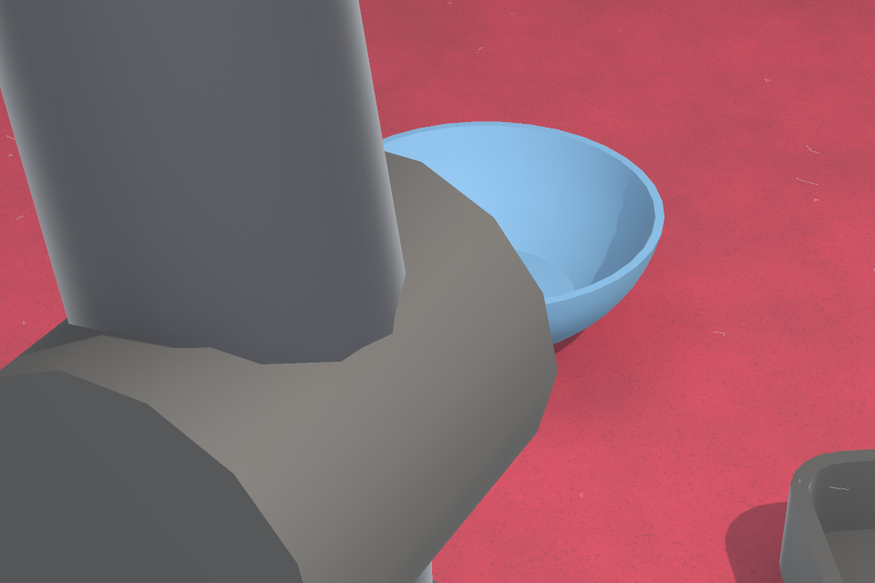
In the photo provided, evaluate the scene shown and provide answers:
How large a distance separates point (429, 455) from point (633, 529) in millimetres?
188

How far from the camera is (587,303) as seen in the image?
54.0 cm

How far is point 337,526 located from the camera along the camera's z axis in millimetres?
308

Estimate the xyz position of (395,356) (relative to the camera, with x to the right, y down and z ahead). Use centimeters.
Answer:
(-0.8, 1.2, 32.9)

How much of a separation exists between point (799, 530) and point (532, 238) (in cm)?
18.6

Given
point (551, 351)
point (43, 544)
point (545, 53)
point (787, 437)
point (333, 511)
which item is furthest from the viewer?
point (545, 53)

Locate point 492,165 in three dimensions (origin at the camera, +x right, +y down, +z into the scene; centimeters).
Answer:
(2.0, -4.6, 62.7)

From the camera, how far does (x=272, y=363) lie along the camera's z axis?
0.313 m

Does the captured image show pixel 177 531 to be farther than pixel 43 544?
No

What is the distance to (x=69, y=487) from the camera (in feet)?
1.055

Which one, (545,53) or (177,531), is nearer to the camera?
(177,531)

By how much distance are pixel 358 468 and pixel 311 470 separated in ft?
0.037

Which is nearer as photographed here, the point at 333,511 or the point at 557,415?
the point at 333,511

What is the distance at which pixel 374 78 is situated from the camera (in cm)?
74.0

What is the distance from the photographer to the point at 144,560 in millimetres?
321

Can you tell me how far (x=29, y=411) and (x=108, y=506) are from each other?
0.074 ft

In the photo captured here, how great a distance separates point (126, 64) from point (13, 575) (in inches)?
4.70

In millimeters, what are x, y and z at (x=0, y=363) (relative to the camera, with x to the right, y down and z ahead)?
(-145, 24, 576)

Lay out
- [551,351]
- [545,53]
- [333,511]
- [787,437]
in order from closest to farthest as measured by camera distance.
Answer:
1. [333,511]
2. [551,351]
3. [787,437]
4. [545,53]

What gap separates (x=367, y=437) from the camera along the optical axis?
0.318 m

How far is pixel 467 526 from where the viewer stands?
508 mm

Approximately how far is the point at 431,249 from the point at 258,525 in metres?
0.076

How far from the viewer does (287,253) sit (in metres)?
0.305
